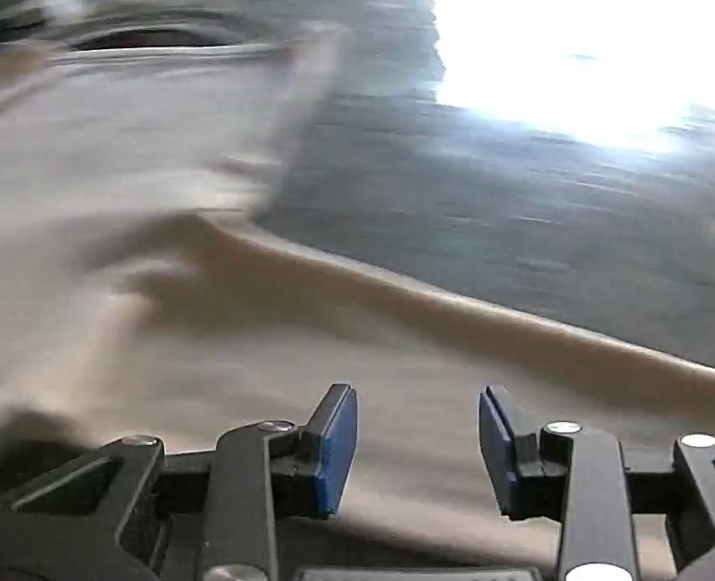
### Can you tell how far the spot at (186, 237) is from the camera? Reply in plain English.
Close to 245 mm.

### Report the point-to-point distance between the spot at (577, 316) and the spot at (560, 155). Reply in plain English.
They're about 111 mm apart.

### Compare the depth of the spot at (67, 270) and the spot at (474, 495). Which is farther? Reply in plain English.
The spot at (67, 270) is farther.

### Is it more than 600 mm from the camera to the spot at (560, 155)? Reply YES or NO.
NO

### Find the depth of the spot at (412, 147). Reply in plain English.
309 mm.

